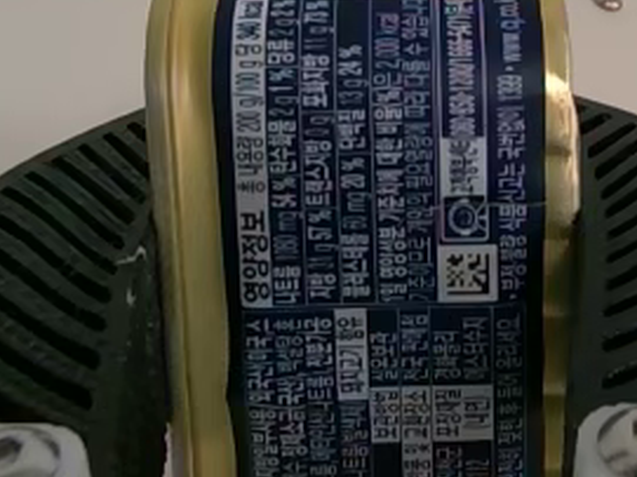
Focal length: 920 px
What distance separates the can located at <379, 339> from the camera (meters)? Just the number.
0.107
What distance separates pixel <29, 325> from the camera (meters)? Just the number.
0.095
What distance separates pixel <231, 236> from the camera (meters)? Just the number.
0.106
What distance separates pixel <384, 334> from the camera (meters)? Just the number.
0.107
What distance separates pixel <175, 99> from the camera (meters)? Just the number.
0.103
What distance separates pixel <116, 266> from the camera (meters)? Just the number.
0.101
